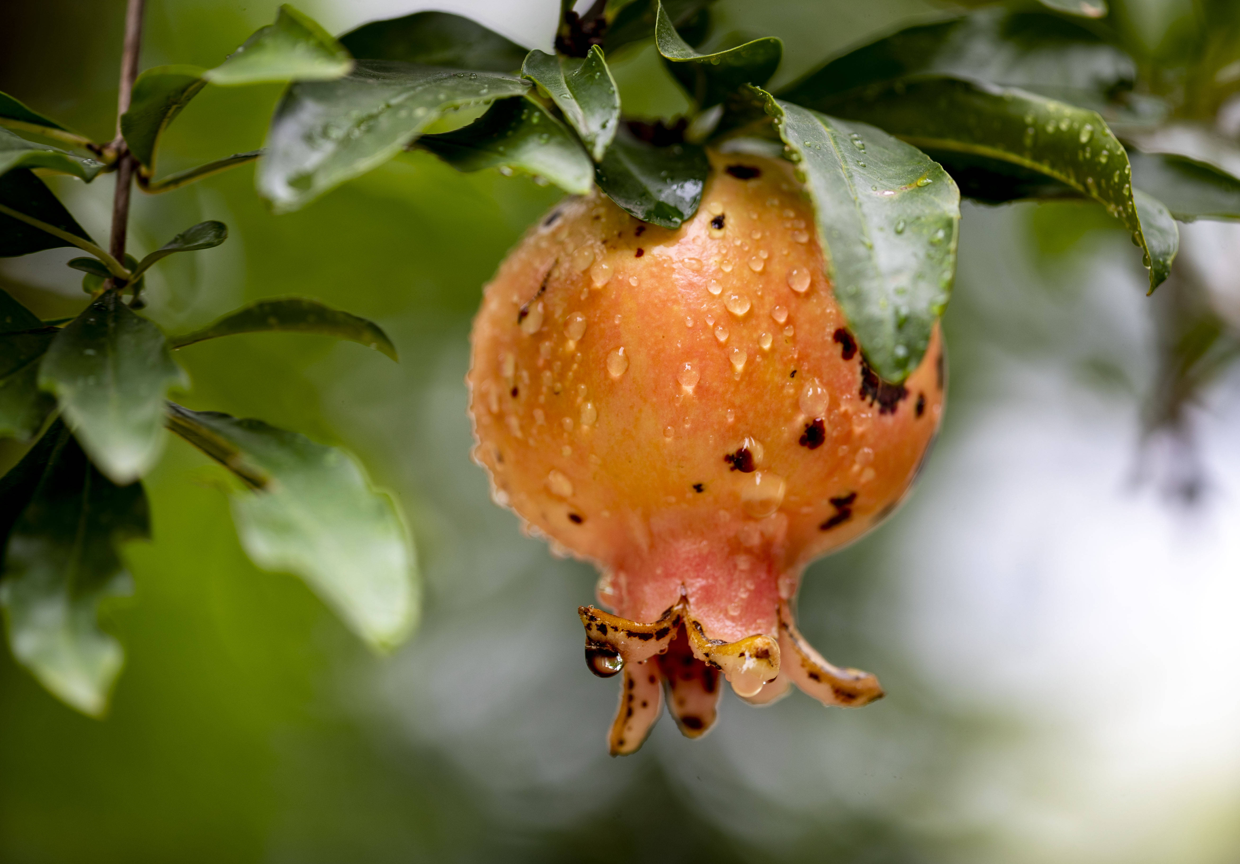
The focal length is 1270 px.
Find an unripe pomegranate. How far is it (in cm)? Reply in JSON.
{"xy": [692, 431], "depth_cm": 15.6}
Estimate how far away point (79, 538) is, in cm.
14.0
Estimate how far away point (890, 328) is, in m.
0.131
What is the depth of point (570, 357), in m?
0.159
